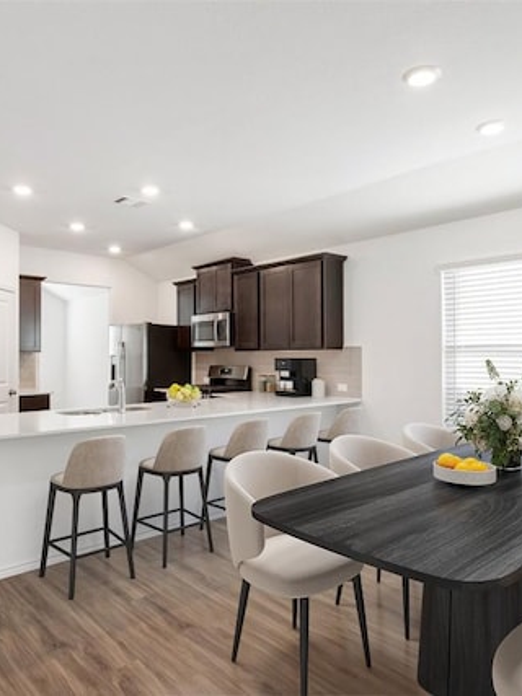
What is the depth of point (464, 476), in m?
2.180
